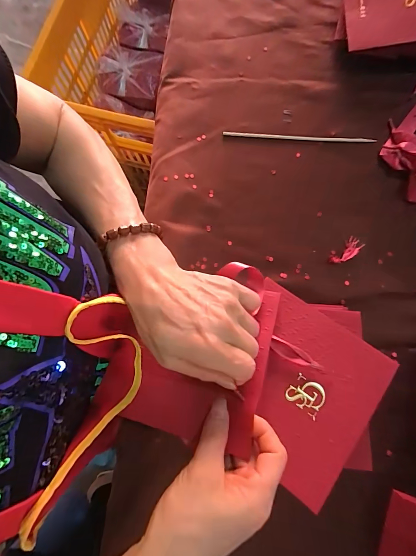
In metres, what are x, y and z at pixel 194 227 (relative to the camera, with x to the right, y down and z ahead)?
(-0.017, -0.063, 0.365)

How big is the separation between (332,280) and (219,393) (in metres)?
0.20

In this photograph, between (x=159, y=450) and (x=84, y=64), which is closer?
(x=159, y=450)

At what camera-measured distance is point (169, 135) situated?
0.39 meters

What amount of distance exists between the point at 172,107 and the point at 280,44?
18.7cm

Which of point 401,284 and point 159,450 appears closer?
point 159,450

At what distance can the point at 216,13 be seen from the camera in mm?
439

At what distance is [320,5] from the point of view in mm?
430

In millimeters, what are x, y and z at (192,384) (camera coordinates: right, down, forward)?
(-14, 94, 256)

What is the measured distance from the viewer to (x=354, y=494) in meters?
0.32

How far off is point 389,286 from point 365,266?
36 millimetres

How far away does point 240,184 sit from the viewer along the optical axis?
1.261 ft

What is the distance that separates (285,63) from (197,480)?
50.8 centimetres

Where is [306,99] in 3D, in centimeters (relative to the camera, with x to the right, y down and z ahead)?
(13.7, -24.7, 40.2)

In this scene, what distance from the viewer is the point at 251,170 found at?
38.9 centimetres

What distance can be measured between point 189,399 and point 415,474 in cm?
25.8

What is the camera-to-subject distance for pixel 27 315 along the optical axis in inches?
6.08

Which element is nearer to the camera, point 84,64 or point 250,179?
point 250,179

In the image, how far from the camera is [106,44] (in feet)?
2.65

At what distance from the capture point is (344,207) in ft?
1.23

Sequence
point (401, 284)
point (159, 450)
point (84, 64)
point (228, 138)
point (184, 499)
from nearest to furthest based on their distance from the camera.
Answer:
point (184, 499) → point (159, 450) → point (401, 284) → point (228, 138) → point (84, 64)

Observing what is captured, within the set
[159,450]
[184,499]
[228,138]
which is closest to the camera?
[184,499]

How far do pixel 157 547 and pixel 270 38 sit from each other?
0.58 metres
